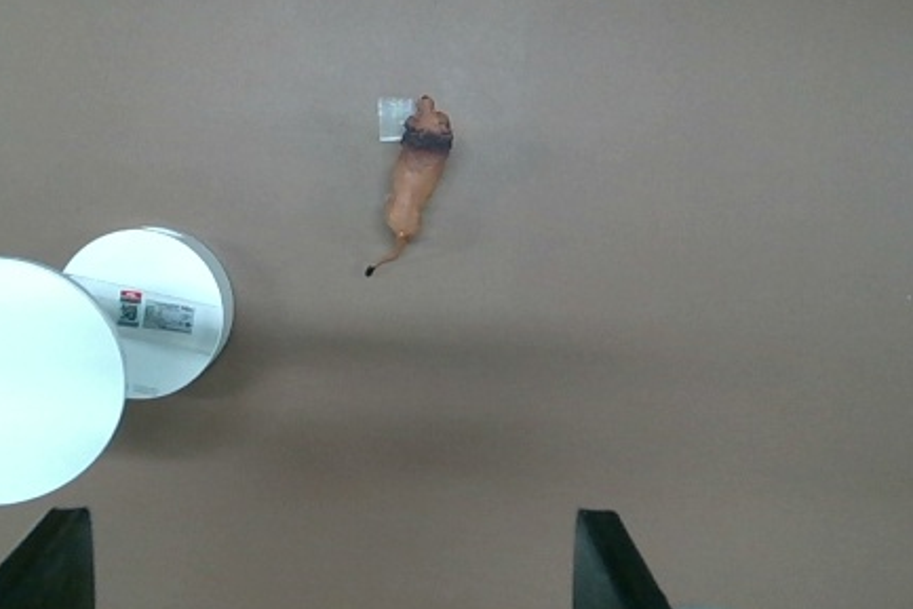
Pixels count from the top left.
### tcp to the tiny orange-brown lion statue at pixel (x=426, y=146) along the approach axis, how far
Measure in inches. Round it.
14

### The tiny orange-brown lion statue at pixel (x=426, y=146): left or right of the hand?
right

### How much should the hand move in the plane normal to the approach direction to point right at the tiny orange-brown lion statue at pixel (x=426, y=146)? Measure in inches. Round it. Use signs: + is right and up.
[1, 3]

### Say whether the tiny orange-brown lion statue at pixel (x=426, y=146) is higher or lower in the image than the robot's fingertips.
higher

